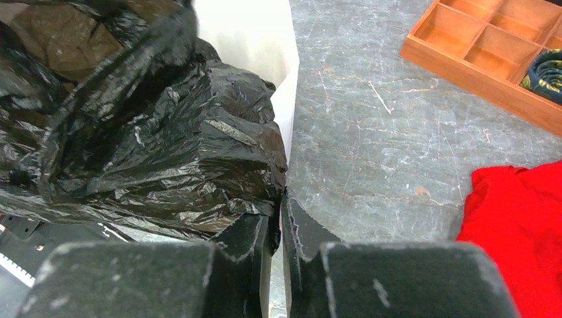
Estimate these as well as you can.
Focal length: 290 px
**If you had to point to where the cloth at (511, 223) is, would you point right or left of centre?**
Right

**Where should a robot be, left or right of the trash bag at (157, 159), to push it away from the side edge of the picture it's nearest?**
Left

